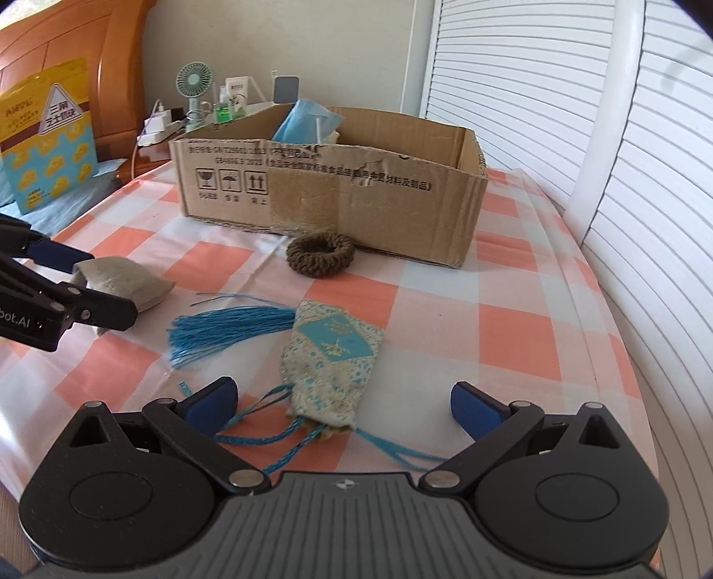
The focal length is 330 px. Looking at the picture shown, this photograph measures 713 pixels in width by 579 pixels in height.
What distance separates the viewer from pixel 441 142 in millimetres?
391

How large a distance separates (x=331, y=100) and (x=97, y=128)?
0.722m

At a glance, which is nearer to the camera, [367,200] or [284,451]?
[284,451]

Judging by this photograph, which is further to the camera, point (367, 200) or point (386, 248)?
point (386, 248)

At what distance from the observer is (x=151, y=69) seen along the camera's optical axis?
71.5cm

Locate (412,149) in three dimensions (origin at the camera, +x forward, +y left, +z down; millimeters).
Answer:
(409, -91, -210)

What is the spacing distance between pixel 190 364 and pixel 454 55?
0.935m

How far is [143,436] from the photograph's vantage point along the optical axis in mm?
73

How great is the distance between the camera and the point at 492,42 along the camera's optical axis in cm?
49.2

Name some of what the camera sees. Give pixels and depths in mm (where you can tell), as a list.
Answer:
- yellow bag (45, 134)
- blue-patterned sachet (332, 356): 147 mm
- blue tassel (223, 330): 181 mm

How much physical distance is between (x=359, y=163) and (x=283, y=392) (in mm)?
150

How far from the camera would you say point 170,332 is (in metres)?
0.176

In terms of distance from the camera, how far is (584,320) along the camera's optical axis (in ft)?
0.671

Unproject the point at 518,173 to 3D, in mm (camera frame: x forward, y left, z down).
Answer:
(473, -292, -220)

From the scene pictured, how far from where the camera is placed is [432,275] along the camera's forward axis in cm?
23.4

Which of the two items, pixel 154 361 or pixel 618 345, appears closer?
pixel 154 361

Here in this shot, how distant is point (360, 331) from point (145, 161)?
0.703 metres

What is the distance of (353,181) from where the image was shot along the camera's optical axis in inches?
8.48
